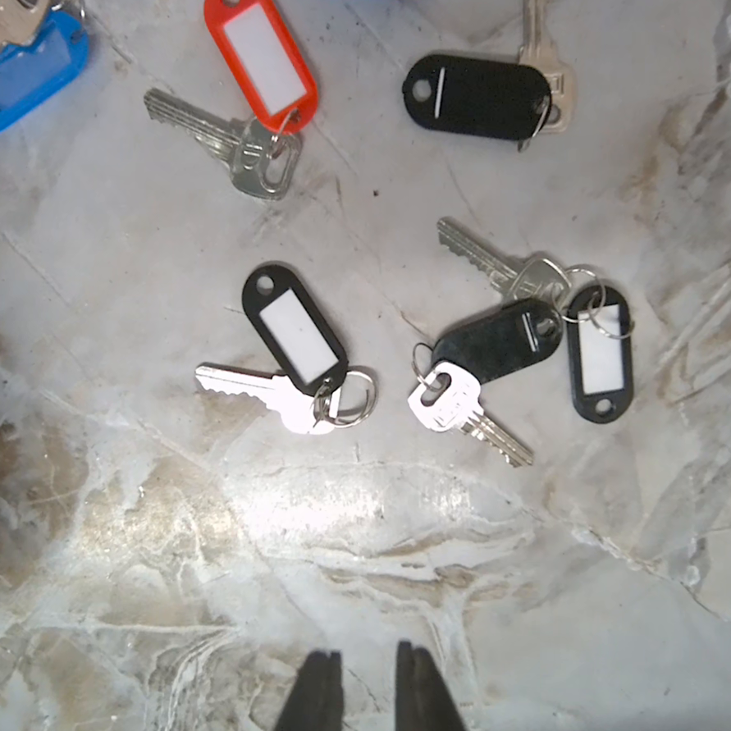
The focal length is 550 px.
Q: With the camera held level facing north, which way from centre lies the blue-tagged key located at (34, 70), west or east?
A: west
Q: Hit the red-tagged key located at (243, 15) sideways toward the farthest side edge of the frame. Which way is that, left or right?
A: right
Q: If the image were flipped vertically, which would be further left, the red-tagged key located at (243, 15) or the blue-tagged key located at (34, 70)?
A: the blue-tagged key
